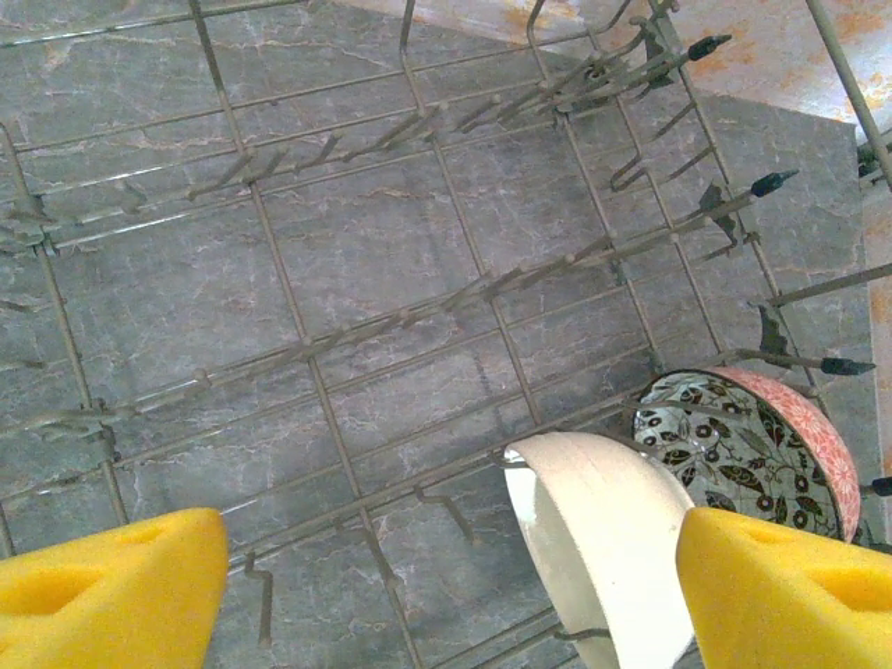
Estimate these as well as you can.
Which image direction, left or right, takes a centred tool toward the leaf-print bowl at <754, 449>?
right

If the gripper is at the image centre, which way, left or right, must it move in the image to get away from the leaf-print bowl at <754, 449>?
left

